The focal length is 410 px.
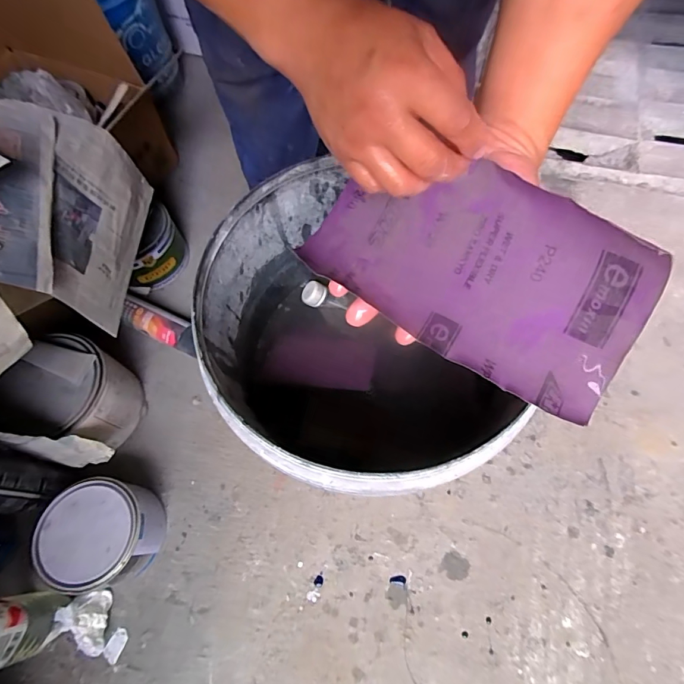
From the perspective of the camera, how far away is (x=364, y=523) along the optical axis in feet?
2.011

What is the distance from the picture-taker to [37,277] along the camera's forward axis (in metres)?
0.424

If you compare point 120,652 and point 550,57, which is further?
point 120,652

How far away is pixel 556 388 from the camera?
263mm

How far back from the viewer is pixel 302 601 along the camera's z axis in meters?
0.572

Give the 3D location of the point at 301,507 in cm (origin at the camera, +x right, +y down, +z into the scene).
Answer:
(-6.2, 24.9, 62.1)

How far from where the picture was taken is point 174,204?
872mm

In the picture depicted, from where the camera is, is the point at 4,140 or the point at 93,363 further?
the point at 93,363

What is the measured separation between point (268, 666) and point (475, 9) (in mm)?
829

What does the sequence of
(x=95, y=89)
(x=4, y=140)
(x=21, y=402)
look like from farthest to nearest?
(x=95, y=89)
(x=21, y=402)
(x=4, y=140)

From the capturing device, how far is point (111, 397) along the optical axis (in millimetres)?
595

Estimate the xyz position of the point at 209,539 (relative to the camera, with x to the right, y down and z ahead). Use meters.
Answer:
(-0.196, 0.291, 0.607)

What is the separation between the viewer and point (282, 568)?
23.18 inches

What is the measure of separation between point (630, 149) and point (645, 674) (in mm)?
979

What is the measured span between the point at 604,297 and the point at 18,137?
0.630 metres

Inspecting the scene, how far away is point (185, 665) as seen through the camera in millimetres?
544

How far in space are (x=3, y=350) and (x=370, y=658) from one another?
1.860 feet

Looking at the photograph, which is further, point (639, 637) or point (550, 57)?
point (639, 637)

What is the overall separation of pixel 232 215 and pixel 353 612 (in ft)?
1.762

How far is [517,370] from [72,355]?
57.8cm

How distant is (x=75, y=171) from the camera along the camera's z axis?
0.531 metres

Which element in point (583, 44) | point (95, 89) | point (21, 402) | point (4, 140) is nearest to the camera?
point (583, 44)

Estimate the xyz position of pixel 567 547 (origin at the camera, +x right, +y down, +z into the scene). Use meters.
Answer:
(0.327, 0.298, 0.596)
